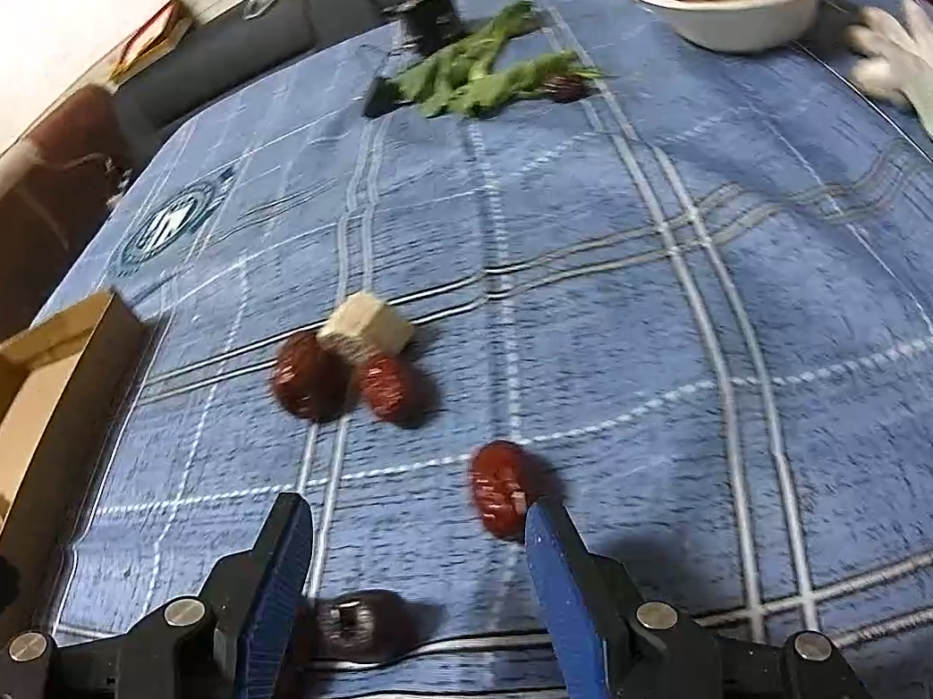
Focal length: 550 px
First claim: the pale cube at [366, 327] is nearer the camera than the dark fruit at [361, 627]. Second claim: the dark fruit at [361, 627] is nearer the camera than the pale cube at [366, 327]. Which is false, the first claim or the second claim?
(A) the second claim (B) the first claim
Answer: (B) the first claim
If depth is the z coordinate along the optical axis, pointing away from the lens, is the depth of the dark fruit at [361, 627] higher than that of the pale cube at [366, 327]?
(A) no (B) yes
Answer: (A) no
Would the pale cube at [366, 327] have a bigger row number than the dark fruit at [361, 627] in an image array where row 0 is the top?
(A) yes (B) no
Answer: (B) no
